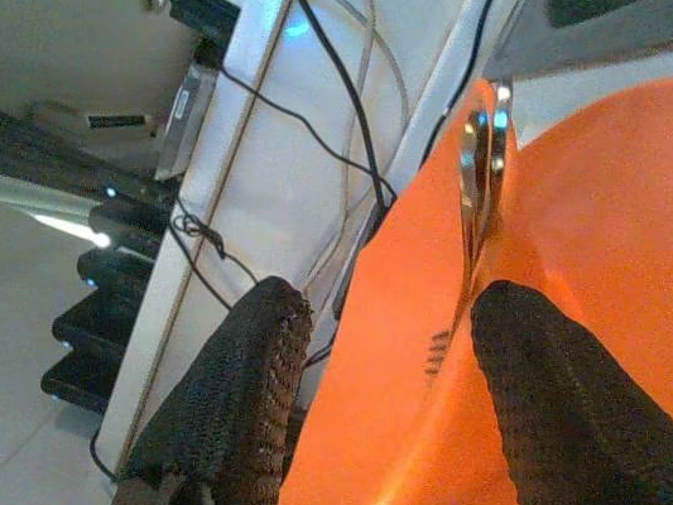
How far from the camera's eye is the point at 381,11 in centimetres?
52.9

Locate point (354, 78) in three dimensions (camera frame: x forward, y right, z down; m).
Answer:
(0.532, 0.018, -0.179)

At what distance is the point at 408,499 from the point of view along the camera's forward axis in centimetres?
11.4

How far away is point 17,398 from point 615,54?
83.9cm

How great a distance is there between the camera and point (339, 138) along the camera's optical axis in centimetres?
55.9

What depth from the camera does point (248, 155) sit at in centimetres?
56.8

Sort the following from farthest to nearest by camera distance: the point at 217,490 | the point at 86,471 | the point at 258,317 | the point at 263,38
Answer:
1. the point at 86,471
2. the point at 263,38
3. the point at 258,317
4. the point at 217,490

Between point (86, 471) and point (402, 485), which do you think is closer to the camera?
point (402, 485)

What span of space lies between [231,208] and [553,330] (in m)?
0.53

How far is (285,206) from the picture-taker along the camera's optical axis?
0.58 m

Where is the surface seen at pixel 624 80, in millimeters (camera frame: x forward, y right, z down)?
(225, 128, -76)

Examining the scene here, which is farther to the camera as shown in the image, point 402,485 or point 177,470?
point 402,485

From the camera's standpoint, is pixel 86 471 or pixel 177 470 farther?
pixel 86 471

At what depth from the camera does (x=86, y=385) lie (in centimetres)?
69.5

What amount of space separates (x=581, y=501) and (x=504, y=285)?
0.04 metres

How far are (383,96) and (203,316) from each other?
0.33 metres

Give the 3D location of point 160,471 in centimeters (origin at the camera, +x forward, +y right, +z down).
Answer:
(6.1, -2.1, 2.7)

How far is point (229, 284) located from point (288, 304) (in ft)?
1.74

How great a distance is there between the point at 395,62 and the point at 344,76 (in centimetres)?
9.5

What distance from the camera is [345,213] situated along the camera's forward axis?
22.57 inches

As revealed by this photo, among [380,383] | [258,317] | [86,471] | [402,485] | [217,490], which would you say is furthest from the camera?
[86,471]

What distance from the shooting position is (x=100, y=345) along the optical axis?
0.67 m

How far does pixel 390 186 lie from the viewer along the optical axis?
56.0 centimetres
